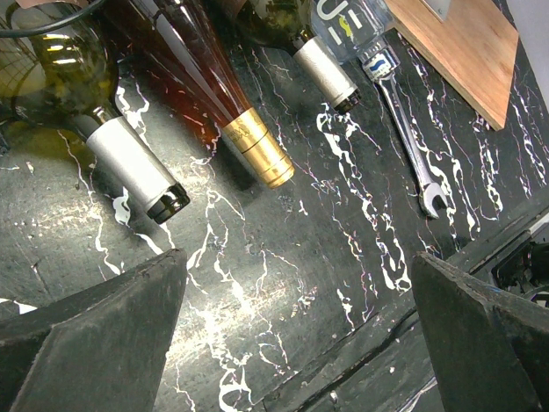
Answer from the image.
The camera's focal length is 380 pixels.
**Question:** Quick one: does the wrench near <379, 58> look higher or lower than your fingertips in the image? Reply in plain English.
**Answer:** In the image, the wrench near <379, 58> appears higher than the fingertips.

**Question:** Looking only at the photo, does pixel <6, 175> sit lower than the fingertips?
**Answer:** No.

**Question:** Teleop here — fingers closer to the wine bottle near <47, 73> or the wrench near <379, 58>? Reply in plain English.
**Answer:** The wine bottle is nearest.

